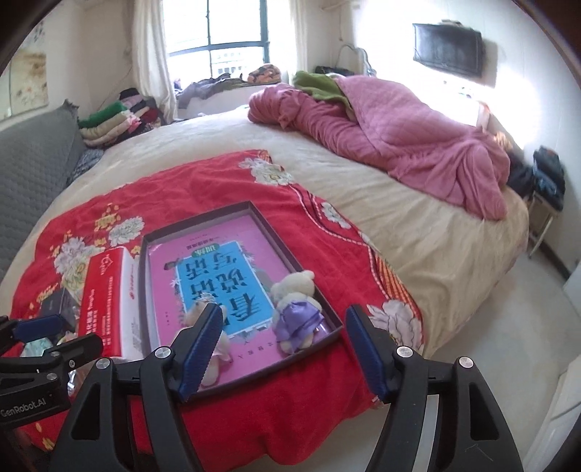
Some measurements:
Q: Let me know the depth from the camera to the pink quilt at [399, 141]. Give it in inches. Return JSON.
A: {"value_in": 22.6}
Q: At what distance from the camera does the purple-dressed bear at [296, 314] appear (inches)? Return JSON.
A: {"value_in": 8.8}
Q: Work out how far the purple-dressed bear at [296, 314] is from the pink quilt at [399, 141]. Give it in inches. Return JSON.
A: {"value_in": 24.8}
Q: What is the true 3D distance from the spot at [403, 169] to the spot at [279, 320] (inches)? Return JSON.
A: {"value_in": 21.5}
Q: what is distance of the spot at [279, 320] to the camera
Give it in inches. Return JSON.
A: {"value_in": 9.6}
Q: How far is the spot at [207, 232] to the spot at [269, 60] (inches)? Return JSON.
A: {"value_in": 147.2}
